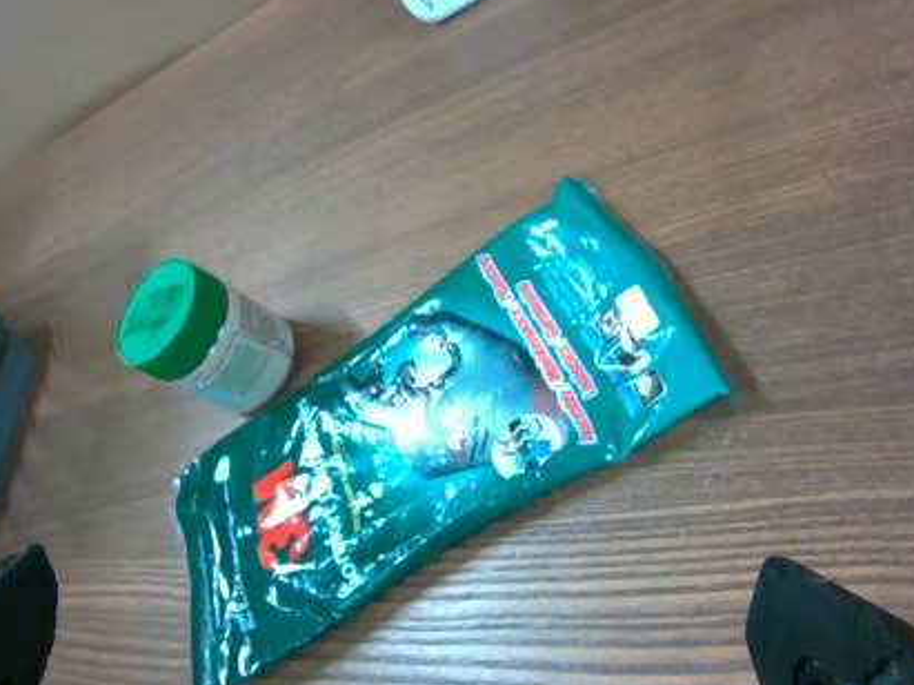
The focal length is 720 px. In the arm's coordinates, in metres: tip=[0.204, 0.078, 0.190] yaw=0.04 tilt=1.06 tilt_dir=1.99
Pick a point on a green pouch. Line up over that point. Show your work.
Green pouch: pixel (539, 365)
Spot straight below the gripper: (734, 679)
Error right in the picture ≈ -0.054 m
Error up in the picture ≈ 0.127 m
Picture right, in the arm's axes = (cos(yaw), sin(yaw)) = (cos(0.04), sin(0.04)) = (0.999, 0.040)
Picture up, in the arm's axes = (-sin(yaw), cos(yaw)) = (-0.040, 0.999)
Move = error right × picture right + error up × picture up = -0.054 × (0.999, 0.040) + 0.127 × (-0.040, 0.999) = (-0.059, 0.125) m
Target = tip + move = (0.204, 0.078) + (-0.059, 0.125) = (0.145, 0.203) m
Length of the move = √((-0.059)² + 0.125²) = 0.138 m
Lined up before moving (within 0.02 m)? 0.138 ≥ 0.02, so no
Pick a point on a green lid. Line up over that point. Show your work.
Green lid: pixel (174, 316)
Spot straight below the gripper: (734, 679)
Error right in the picture ≈ -0.228 m
Error up in the picture ≈ 0.175 m
Picture right, in the arm's axes = (cos(yaw), sin(yaw)) = (cos(0.04), sin(0.04)) = (0.999, 0.040)
Picture up, in the arm's axes = (-sin(yaw), cos(yaw)) = (-0.040, 0.999)
Move = error right × picture right + error up × picture up = -0.228 × (0.999, 0.040) + 0.175 × (-0.040, 0.999) = (-0.235, 0.166) m
Target = tip + move = (0.204, 0.078) + (-0.235, 0.166) = (-0.031, 0.244) m
Length of the move = √((-0.235)² + 0.166²) = 0.288 m
Lined up before moving (within 0.02 m)? 0.288 ≥ 0.02, so no
